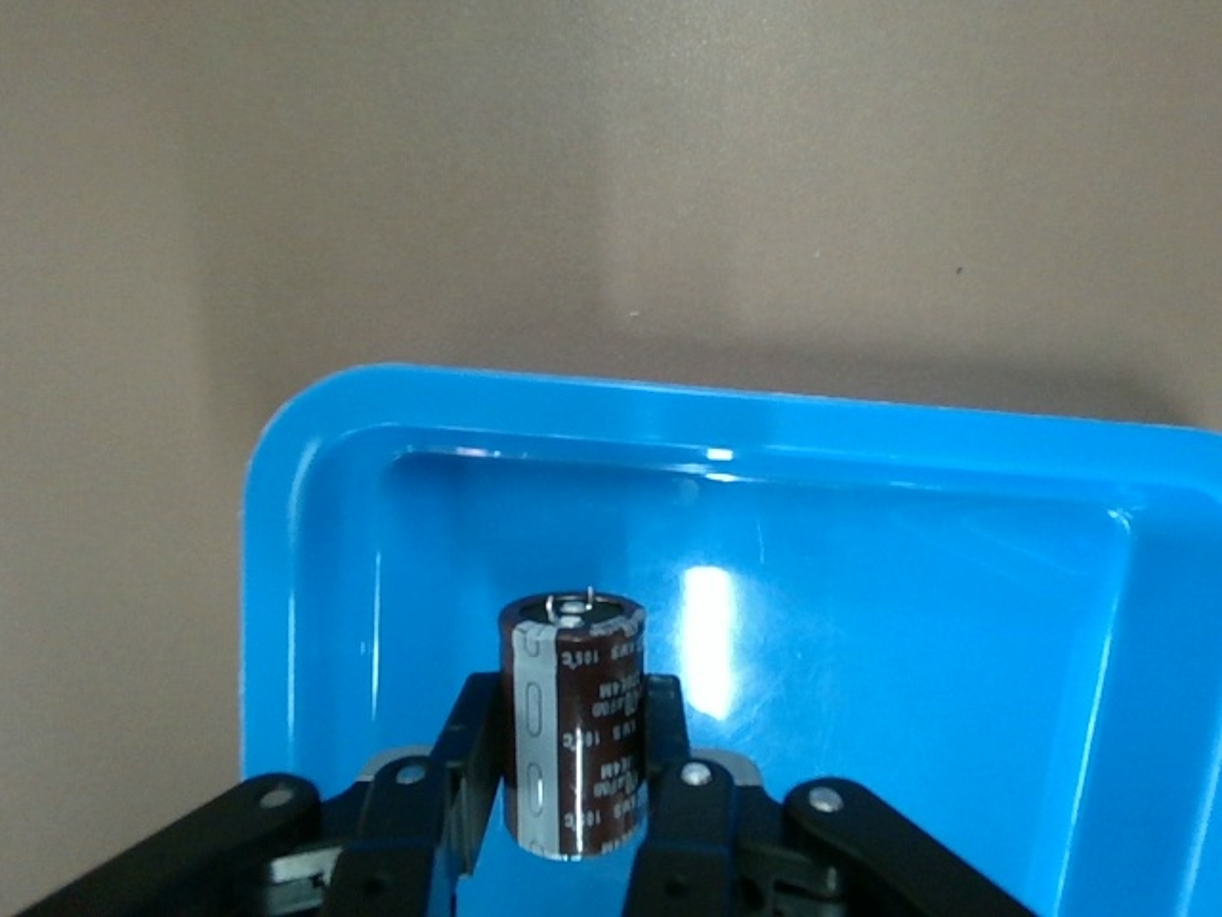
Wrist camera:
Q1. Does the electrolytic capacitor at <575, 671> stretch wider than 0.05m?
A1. No

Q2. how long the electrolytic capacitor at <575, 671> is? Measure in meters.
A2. 0.050m

